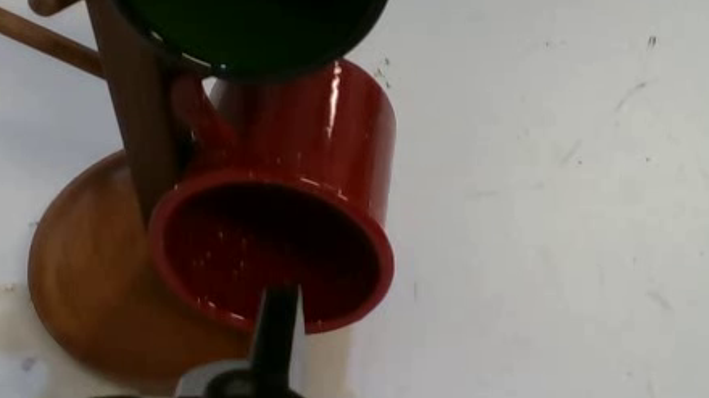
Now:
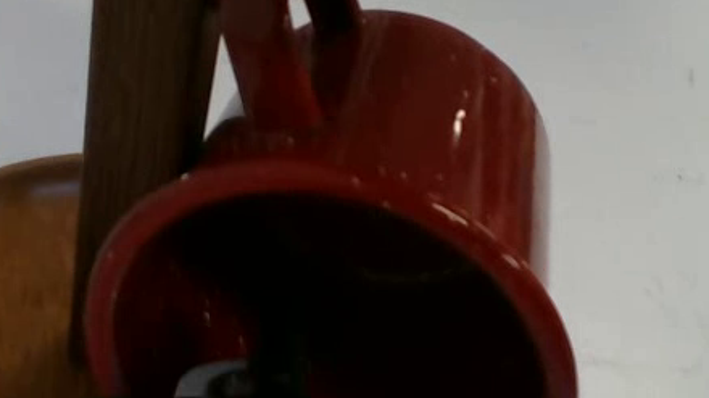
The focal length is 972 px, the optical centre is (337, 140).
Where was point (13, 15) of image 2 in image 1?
hidden
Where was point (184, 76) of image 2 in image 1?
[166, 127]
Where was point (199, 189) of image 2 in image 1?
[185, 190]
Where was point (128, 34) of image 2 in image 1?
[132, 115]
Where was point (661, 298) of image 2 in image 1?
[528, 141]
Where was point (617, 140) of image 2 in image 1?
[502, 27]
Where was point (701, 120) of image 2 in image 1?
out of view
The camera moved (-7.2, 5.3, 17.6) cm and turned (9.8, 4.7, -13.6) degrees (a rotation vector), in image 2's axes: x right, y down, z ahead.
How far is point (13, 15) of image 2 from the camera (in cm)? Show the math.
Match in image 1: hidden, so can't triangulate
Depth ≈ 41.5 cm
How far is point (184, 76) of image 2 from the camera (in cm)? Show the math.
Match in image 1: (166, 127)
Lens distortion: small
Corrected for the turn = (166, 127) rotated by (-9.8, -4.7, 13.6) degrees = (69, 243)
Parallax in y = 243 - 76 = 167 px
Pixels from centre = 243 - 140 = 103 px
Depth = (focal length · move down - pixels from centre · move ahead) / parallax = (972 · 5.3 - 103 · 17.6) / 167 = (5151.6 - 1812.8) / 167 = 3338.8 / 167 = 20.0 cm
